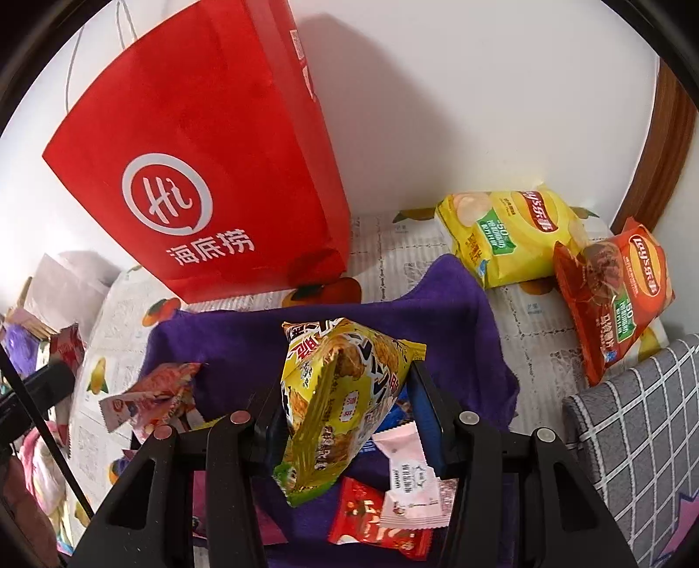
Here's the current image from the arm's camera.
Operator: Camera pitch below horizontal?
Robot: about 51°
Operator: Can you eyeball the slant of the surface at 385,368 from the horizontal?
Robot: about 69°
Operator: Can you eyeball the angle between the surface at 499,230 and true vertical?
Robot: about 74°
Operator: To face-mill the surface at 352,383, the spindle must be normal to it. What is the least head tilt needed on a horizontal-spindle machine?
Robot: about 26°
